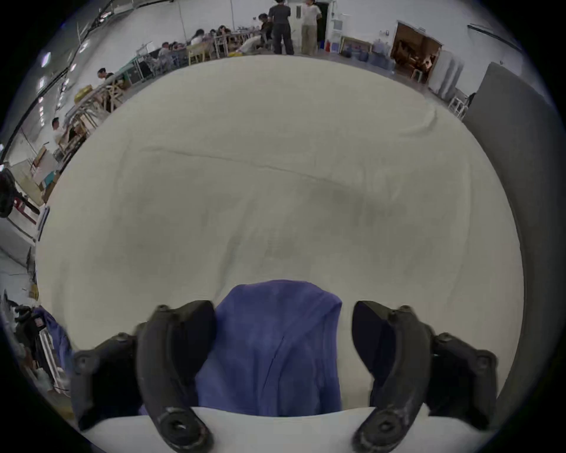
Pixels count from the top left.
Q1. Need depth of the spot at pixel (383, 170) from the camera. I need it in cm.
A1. roughly 26.8 cm

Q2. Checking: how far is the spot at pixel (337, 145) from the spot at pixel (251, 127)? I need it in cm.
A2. roughly 15.9 cm

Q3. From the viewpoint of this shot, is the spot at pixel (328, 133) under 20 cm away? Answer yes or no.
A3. no

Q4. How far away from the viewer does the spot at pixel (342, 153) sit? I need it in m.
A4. roughly 0.270 m

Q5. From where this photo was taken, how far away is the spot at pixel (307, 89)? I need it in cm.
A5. roughly 30.4 cm

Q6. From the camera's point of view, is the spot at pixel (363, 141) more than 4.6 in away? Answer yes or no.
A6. yes

